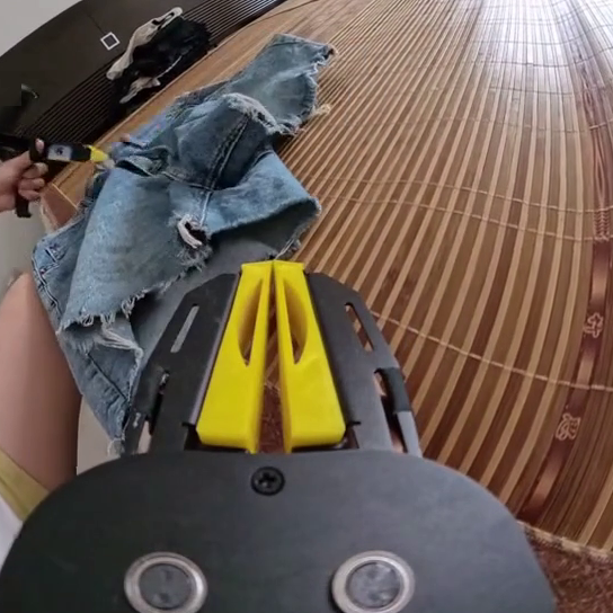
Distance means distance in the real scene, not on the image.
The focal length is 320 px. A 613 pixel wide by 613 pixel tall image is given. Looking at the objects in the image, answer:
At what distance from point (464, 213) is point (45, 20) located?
194.7 centimetres

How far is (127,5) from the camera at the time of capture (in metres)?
0.97

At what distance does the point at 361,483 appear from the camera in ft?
0.17

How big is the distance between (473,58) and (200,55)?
122.9cm

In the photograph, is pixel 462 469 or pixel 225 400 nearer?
pixel 225 400

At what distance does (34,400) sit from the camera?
31.7cm

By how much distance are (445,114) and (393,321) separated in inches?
8.00

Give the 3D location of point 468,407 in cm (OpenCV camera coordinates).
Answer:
(7.4, 4.9, 13.6)

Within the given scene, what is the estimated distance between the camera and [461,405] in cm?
13.8

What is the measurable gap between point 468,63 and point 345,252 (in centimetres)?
28.1

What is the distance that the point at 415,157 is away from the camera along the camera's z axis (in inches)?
8.97

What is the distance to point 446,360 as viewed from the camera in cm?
15.1

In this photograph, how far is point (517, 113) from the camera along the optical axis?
7.94 inches

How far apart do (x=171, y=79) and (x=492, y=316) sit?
1.34 m

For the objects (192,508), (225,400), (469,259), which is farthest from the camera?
(469,259)

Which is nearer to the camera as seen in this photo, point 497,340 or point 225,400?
point 225,400

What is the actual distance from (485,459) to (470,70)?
1.156ft

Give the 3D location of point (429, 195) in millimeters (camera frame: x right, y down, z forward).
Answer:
(88, -73, 204)

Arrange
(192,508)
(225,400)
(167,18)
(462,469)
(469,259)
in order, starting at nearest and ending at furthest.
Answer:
(192,508)
(225,400)
(462,469)
(469,259)
(167,18)

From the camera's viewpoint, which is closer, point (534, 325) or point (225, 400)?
point (225, 400)

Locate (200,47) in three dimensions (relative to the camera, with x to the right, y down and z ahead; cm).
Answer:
(-43.3, -105.2, 96.6)

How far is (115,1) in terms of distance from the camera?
3.012 feet

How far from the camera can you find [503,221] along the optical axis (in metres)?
0.17
